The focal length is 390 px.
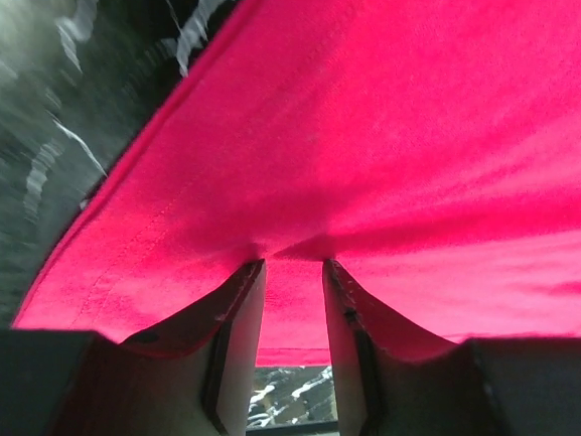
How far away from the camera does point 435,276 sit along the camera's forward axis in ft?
0.601

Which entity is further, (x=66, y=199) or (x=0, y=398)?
(x=66, y=199)

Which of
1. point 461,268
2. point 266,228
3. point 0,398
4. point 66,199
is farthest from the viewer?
point 461,268

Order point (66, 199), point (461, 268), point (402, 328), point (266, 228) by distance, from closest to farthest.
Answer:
point (402, 328) < point (66, 199) < point (266, 228) < point (461, 268)

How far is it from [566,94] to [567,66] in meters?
0.010

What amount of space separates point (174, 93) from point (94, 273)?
0.073 meters

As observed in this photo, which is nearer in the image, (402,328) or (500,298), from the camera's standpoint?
(402,328)

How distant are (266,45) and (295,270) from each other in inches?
3.61

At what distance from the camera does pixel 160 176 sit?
106mm

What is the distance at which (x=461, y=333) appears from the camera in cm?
25.5

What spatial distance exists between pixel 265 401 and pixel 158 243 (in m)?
0.206

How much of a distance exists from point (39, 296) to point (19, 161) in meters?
0.059

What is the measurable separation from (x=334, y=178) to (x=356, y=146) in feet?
0.042

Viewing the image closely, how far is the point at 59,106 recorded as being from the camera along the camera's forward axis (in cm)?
8.7

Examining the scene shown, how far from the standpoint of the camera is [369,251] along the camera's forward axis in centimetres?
15.5

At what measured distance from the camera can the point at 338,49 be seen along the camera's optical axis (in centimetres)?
8.9

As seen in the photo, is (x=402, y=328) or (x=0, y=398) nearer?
(x=0, y=398)

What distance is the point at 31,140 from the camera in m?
0.091

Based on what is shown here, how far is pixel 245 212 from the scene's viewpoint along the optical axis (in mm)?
124

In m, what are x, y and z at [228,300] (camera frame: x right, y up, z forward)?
(-0.015, -0.020, 0.097)

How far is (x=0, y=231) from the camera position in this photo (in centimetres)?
10.9

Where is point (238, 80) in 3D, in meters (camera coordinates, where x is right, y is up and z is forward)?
(-0.012, 0.032, 0.090)

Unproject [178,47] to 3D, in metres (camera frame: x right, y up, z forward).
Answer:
(-0.024, 0.037, 0.084)
